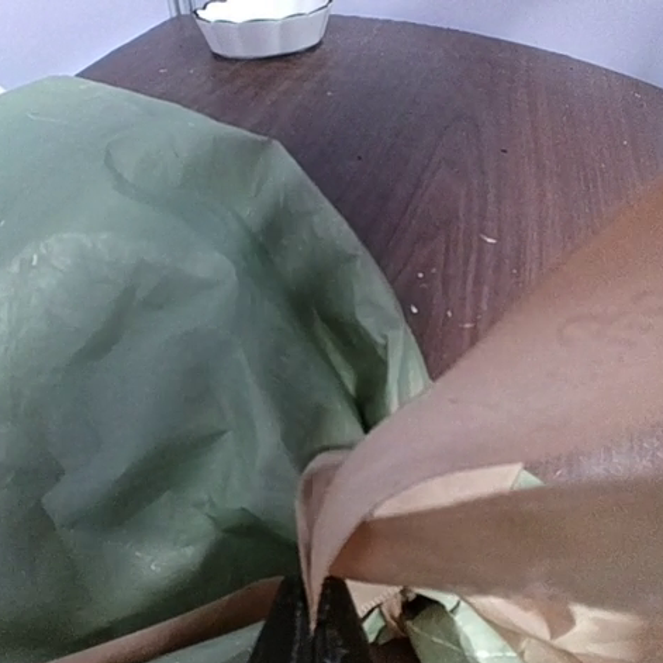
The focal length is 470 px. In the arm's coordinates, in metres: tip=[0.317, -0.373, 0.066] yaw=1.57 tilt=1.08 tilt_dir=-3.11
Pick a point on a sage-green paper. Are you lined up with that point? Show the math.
Sage-green paper: at (118, 320)
Where the gripper would land, going straight down: (322, 619)
Error right in the image ≈ -0.045 m
Error up in the image ≈ 0.057 m
Image right, in the arm's axes = (cos(yaw), sin(yaw)) = (cos(1.57), sin(1.57)) = (0.001, 1.000)
Image up, in the arm's axes = (-sin(yaw), cos(yaw)) = (-1.000, 0.001)
Move = error right × image right + error up × image up = -0.045 × (0.001, 1.000) + 0.057 × (-1.000, 0.001) = (-0.057, -0.045) m
Target = tip + move = (0.317, -0.373) + (-0.057, -0.045) = (0.260, -0.418) m
Length of the move = √((-0.057)² + (-0.045)²) = 0.073 m
Lined up (within 0.02 m)? 0.073 ≥ 0.02, so no
